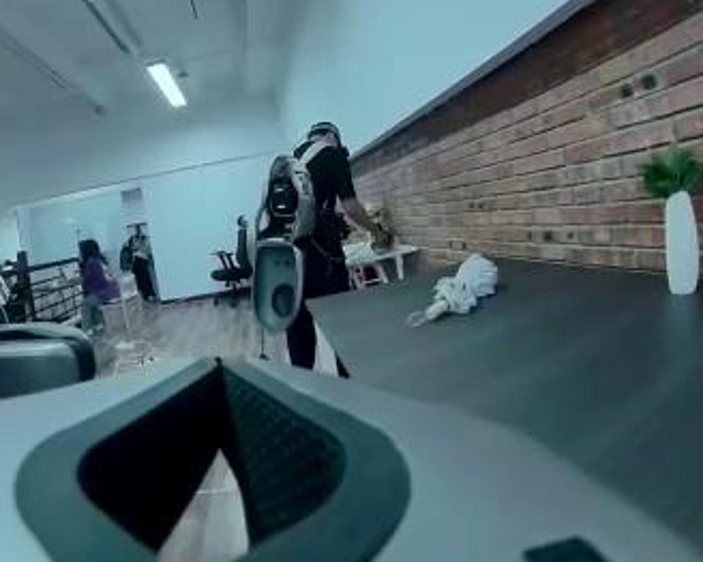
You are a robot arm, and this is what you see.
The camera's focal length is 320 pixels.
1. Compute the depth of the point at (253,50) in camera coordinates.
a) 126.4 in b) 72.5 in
a) 126.4 in
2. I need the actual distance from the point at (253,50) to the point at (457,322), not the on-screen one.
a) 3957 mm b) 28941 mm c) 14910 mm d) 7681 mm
a) 3957 mm
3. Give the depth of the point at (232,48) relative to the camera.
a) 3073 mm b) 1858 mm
a) 3073 mm
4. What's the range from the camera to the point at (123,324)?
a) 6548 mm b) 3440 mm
b) 3440 mm
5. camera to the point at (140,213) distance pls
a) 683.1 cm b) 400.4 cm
b) 400.4 cm
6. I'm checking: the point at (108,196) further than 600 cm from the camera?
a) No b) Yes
a) No
